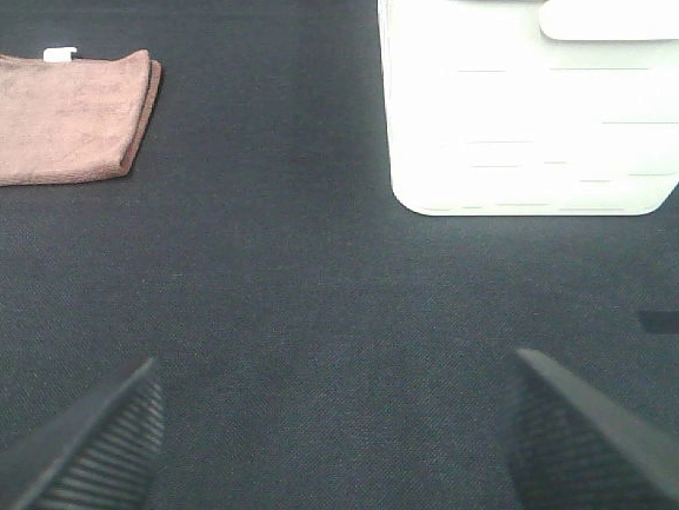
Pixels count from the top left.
**Estimate the true distance between the point at (412, 67) and the point at (508, 78).**
5.8 centimetres.

**Compute the depth difference, the point at (373, 52) minus the point at (412, 67).**
24.8 centimetres.

**Can you tell how far the point at (604, 163) is from the camera?**
41.1 centimetres.

**How far from the camera would you say the point at (587, 219) is?**
47.0 centimetres.

